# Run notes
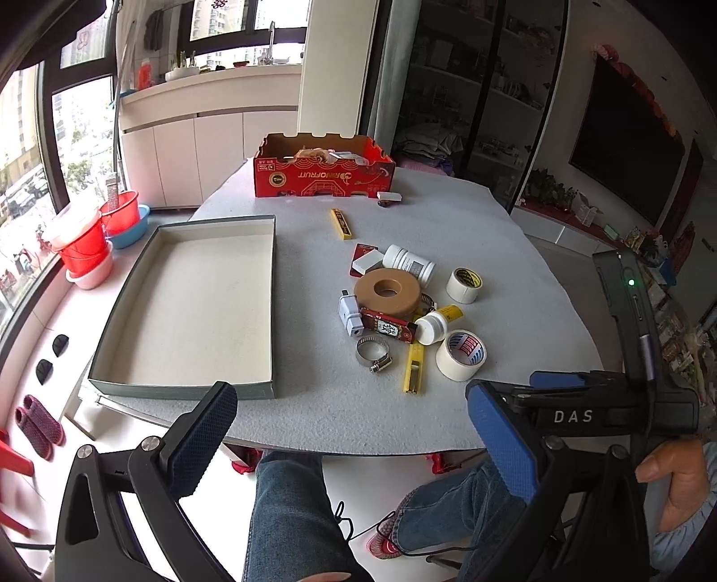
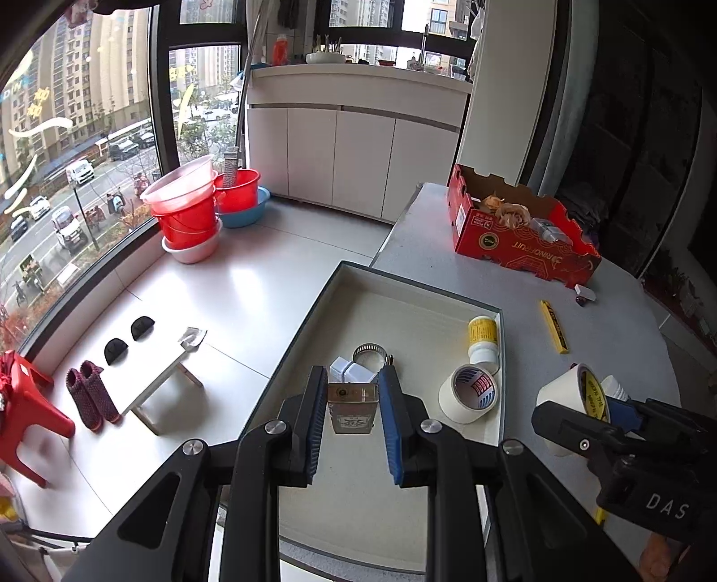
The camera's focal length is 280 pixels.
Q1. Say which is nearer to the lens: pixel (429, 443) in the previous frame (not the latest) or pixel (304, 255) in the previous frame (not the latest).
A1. pixel (429, 443) in the previous frame (not the latest)

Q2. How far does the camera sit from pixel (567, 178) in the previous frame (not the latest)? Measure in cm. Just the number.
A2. 148.8

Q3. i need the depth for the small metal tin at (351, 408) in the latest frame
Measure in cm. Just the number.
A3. 12.1

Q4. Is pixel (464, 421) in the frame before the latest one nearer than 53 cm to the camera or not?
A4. yes

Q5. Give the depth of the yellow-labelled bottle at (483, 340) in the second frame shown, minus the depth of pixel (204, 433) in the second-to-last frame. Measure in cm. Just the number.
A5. 18.5

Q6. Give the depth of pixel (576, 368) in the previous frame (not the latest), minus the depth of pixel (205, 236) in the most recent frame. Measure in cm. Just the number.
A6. -80.6

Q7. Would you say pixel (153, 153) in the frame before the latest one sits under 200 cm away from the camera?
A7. yes

